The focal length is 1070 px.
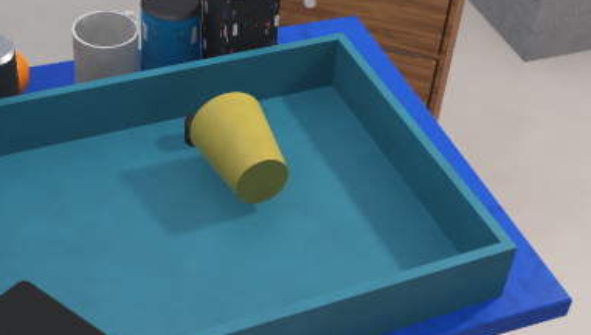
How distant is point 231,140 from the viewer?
116.5 centimetres

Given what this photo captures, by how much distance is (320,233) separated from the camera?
117.5 centimetres

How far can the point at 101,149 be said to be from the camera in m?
1.248

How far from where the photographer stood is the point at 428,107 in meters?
2.323

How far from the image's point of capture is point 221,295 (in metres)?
1.095

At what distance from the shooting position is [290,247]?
1.155 meters

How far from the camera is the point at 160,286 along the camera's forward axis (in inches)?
43.22

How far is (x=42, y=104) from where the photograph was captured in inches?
47.38

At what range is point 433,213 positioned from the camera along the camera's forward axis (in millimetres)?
1205
